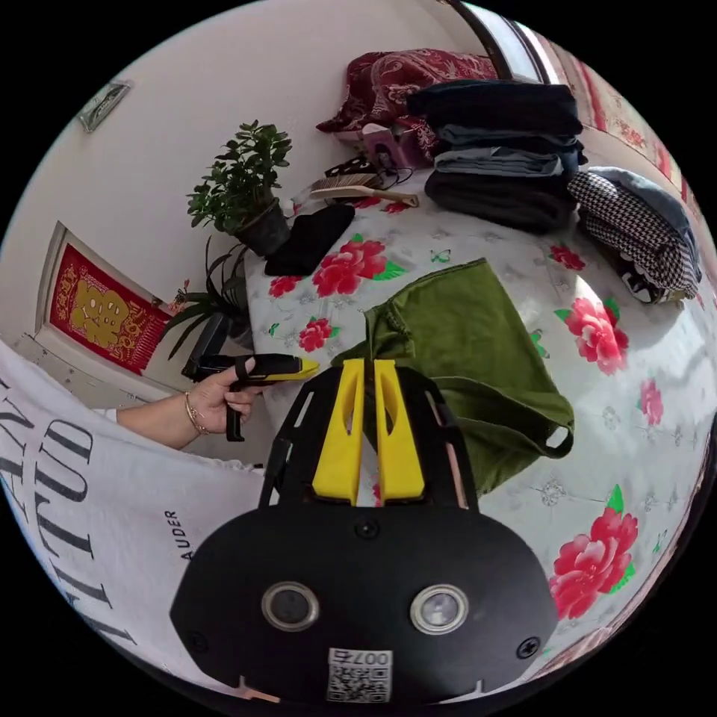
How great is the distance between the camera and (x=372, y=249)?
0.46 m

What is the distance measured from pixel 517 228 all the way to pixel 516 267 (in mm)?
136

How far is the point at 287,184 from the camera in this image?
0.75 metres

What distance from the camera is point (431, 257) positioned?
383 mm

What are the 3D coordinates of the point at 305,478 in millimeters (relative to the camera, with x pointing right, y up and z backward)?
(-18, -37, -62)

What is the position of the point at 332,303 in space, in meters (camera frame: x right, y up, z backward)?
(-0.060, 0.134, -0.436)

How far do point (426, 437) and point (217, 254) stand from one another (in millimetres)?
1259

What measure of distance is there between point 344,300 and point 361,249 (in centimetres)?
16.8

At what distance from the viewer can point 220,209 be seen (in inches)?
16.21

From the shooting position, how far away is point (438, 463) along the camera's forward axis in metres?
0.07

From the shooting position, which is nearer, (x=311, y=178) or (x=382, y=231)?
(x=382, y=231)

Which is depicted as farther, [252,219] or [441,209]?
[252,219]

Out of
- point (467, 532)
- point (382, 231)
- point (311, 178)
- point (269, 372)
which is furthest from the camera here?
point (311, 178)

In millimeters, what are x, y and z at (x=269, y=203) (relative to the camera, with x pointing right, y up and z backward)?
(-299, 533, -530)

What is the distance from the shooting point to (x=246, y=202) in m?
0.47

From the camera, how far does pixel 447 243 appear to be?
0.38 metres

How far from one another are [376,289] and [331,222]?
321 millimetres

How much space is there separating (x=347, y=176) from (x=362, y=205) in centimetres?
17.6

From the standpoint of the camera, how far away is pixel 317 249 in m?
0.52

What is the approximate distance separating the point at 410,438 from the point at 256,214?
76.3cm

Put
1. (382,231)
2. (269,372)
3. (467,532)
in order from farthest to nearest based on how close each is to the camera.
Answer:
(382,231) → (269,372) → (467,532)

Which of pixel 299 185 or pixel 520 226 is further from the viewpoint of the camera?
pixel 299 185

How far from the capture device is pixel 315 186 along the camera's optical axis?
0.66 metres
